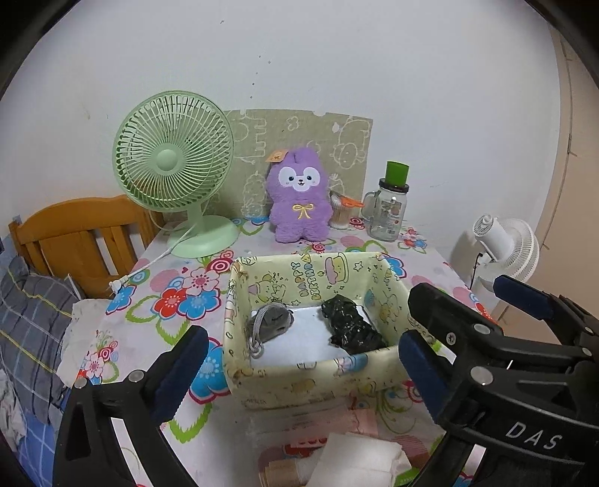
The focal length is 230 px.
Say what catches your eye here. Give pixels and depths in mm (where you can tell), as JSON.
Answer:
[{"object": "flowered tablecloth", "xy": [180, 300], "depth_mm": 338}, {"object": "grey rolled sock", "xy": [273, 324], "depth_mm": 259}, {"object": "wooden headboard", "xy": [75, 232]}, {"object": "white fan", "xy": [505, 251]}, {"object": "pale yellow storage box", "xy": [311, 378], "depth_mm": 162}, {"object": "purple plush toy", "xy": [300, 199], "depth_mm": 468}]

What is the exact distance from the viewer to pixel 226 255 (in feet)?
1.476

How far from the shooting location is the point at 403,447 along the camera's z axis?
17.0 cm

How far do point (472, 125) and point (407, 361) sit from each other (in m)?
0.803

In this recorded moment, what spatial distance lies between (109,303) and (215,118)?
14.49 inches

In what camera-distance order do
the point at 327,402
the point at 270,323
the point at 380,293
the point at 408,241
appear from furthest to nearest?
the point at 408,241
the point at 380,293
the point at 270,323
the point at 327,402

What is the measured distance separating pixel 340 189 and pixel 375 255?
0.343 meters

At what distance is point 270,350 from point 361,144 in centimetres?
52.1

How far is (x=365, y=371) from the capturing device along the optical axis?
178 millimetres

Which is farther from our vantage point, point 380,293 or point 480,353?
point 380,293

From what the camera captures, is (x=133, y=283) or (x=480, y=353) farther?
(x=133, y=283)

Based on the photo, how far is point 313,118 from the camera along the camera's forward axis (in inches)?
18.71

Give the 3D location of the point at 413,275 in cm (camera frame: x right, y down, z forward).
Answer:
(22.3, 2.8, 42.3)

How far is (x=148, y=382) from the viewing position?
0.200 ft

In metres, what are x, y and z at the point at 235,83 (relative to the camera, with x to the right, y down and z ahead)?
(-0.154, -0.412, 0.399)

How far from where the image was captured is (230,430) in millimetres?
186

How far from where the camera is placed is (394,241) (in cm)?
53.3

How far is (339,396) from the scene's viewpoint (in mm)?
210
